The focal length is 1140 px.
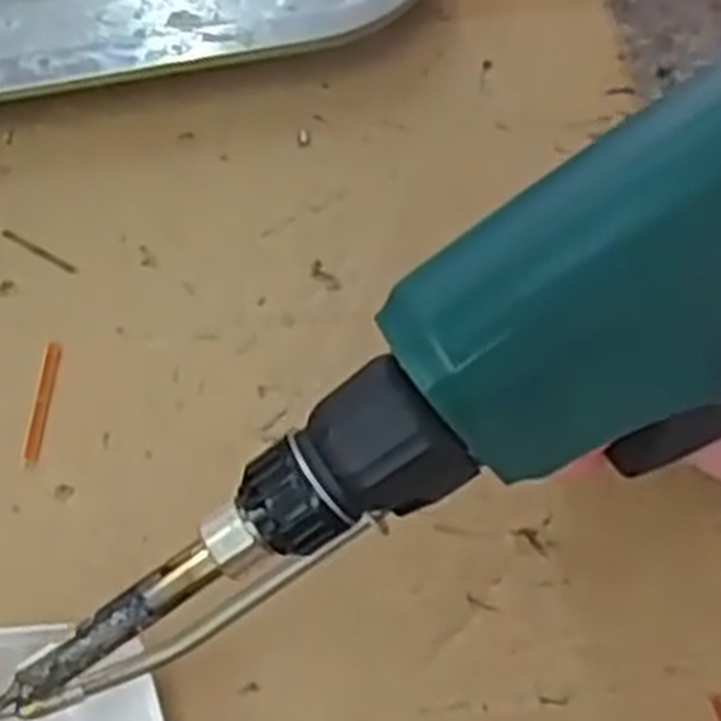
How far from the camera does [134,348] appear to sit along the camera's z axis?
11.08 inches

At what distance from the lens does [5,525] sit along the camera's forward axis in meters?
0.260

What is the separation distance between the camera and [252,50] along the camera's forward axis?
302 mm

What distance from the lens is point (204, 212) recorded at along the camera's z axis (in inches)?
11.82

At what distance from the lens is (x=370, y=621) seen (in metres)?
0.252

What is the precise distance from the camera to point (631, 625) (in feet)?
0.836

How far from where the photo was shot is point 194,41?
0.986 feet

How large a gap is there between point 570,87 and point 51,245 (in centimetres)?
14.9

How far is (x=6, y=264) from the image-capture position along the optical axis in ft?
0.954

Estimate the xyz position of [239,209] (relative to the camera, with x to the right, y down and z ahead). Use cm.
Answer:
(-3.3, -4.1, 30.2)

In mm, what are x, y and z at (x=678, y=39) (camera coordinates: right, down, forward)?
(389, -399, 1438)

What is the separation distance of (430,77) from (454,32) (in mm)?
16

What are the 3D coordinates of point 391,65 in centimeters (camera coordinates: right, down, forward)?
(0.8, -8.4, 32.2)

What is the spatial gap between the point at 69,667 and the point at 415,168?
0.540 feet

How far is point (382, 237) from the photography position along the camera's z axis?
11.68 inches

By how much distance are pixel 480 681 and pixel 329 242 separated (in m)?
0.115
